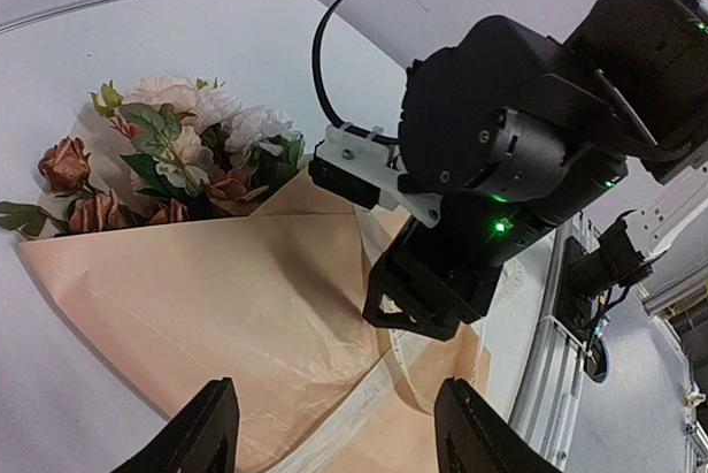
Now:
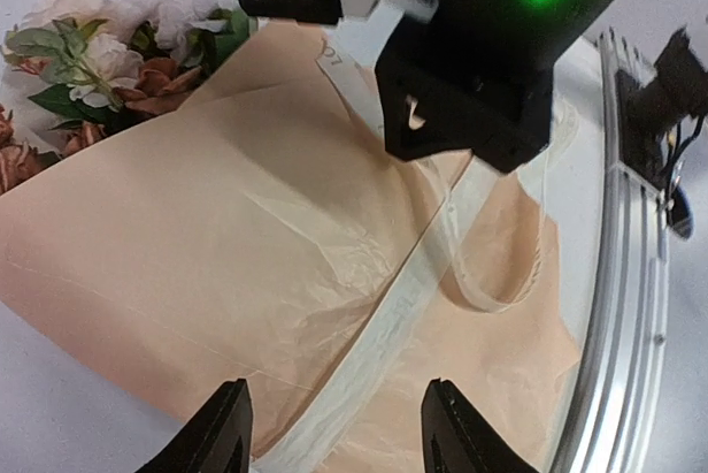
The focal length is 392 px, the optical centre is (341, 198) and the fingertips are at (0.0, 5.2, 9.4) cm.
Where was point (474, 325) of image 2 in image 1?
[417, 416]
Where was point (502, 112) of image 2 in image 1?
[460, 294]
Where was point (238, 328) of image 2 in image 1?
[258, 381]
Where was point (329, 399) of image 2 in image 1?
[314, 444]
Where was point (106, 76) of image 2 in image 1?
[184, 162]
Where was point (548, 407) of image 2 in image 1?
out of view
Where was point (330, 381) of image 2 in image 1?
[317, 431]
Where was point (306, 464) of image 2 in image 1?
out of view
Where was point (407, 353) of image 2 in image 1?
[370, 424]
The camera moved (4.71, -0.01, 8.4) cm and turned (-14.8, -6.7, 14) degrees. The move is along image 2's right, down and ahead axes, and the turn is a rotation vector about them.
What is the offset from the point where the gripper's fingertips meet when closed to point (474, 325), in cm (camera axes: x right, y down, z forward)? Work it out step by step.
Match in image 1: (417, 416)
Lens distortion: too large to triangulate
Depth ≈ 20.8 cm
Right of the camera ≈ 7.6 cm
Down from the camera ≈ 7.2 cm
From the fingertips = (right, down, depth) − fingertips = (7.6, 7.2, 20.8) − (0.0, 5.2, 9.4) = (7.6, 2.0, 11.4) cm
Between the fingers? no
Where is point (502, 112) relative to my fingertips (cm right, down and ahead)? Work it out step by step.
Match in image 1: (460, 294)
Lens distortion: too large to triangulate
Depth ≈ 12.1 cm
Right of the camera ≈ 5.4 cm
Down from the camera ≈ -2.9 cm
From the fingertips = (right, down, depth) − fingertips = (5.4, -2.9, 12.1) − (0.0, 5.2, 9.4) = (5.4, -8.1, 2.7) cm
Between the fingers? no
